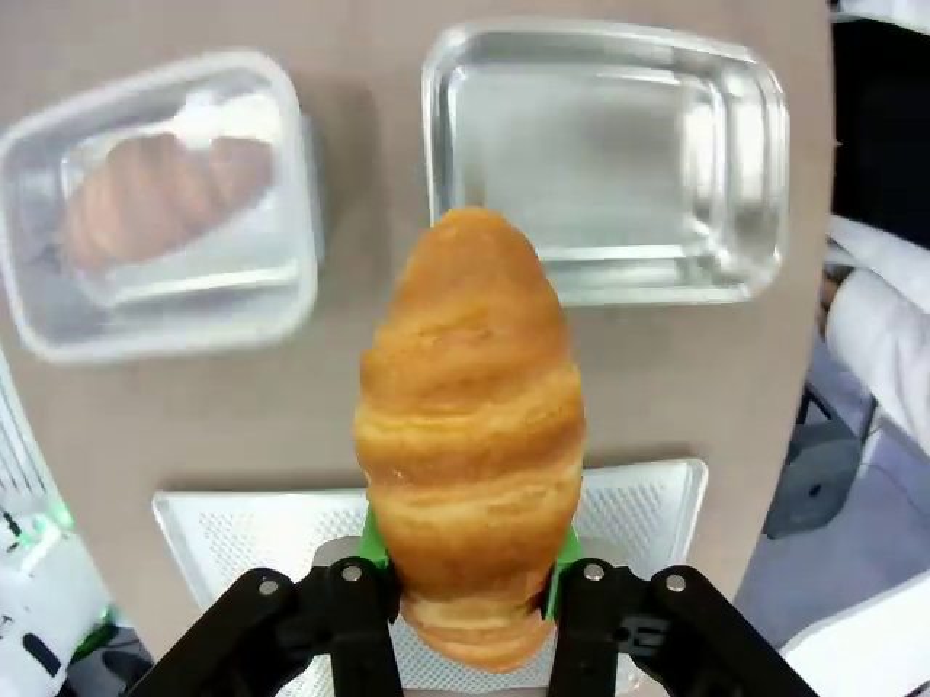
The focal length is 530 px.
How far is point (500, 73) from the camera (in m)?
0.25
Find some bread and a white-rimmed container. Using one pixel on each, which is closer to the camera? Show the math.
Bread: at (470, 414), depth ≈ 10.3 cm
White-rimmed container: at (237, 286), depth ≈ 27.7 cm
Compare the depths: 10.3 < 27.7
Closer to the camera: bread
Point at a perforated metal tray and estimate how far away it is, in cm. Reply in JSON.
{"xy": [637, 508], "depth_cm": 37.1}
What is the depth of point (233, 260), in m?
0.28
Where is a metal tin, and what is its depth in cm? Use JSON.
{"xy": [628, 144], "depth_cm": 26.9}
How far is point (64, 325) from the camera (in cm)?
24.8
